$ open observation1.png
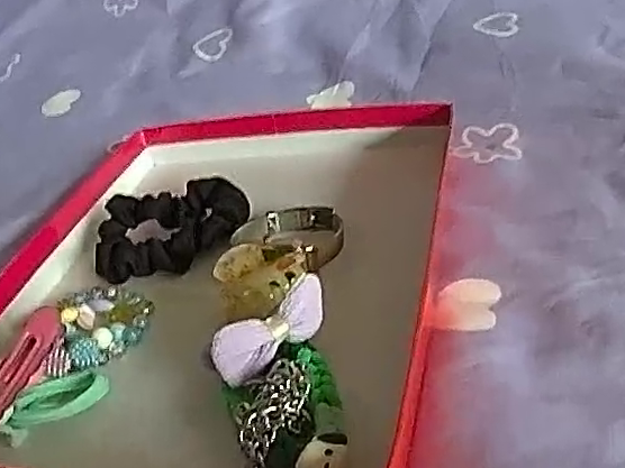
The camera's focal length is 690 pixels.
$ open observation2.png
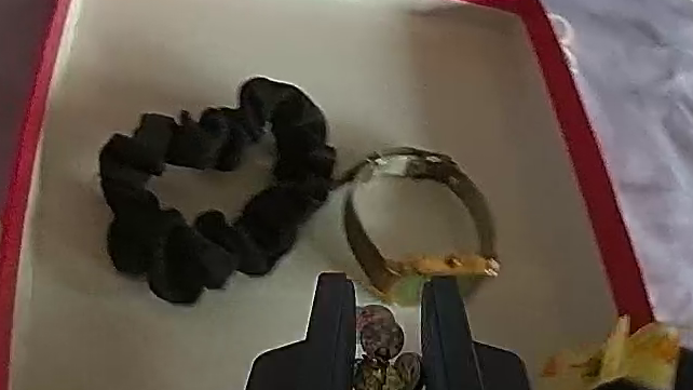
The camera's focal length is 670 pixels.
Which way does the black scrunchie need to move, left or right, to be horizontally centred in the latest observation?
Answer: right
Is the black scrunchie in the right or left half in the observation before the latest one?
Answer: left
